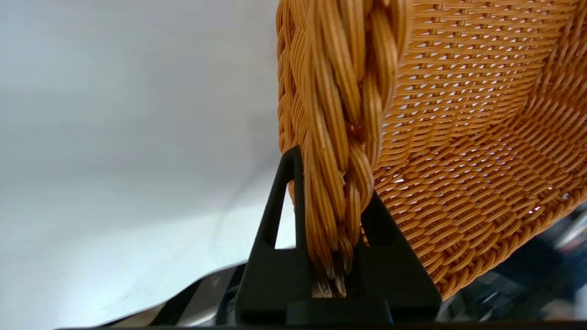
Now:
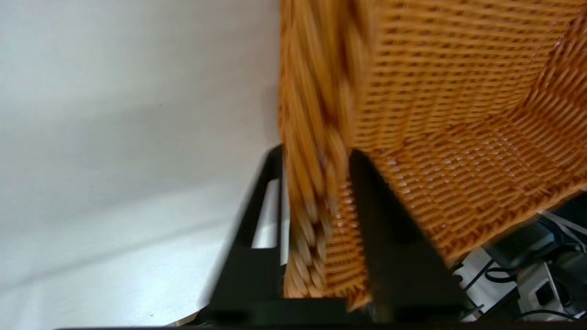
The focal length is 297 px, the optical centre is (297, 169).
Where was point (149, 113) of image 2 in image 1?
[189, 102]
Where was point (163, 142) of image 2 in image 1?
[191, 124]
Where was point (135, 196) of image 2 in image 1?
[159, 165]
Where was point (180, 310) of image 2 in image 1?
[153, 293]
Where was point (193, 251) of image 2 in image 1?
[183, 228]
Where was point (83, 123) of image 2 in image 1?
[146, 99]
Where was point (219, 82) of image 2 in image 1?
[238, 89]
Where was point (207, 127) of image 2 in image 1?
[222, 119]
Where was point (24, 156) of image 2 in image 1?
[101, 115]
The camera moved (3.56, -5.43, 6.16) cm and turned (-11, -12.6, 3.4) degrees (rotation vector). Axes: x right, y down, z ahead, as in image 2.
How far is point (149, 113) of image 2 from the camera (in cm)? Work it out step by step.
Match in image 1: (189, 102)
Lens distortion: small
Corrected for the turn = (189, 102) rotated by (11, 12.6, -3.4) degrees = (249, 49)
Parallax in x = 249 - 149 = 100 px
Pixels from centre = 249 - 297 = -48 px
Depth = (focal length * move right - pixels from centre * move ahead) / parallax = (297 * 3.56 - (-48) * 6.16) / 100 = (1057.32 - (-295.68)) / 100 = 1353 / 100 = 13.5 cm
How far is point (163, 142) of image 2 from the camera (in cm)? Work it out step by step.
Match in image 1: (191, 124)
Lens distortion: small
Corrected for the turn = (191, 124) rotated by (11, 12.6, -3.4) degrees = (253, 72)
Parallax in x = 253 - 163 = 90 px
Pixels from centre = 253 - 297 = -44 px
Depth = (focal length * move right - pixels from centre * move ahead) / parallax = (297 * 3.56 - (-44) * 6.16) / 90 = (1057.32 - (-271.04)) / 90 = 1328.36 / 90 = 14.8 cm
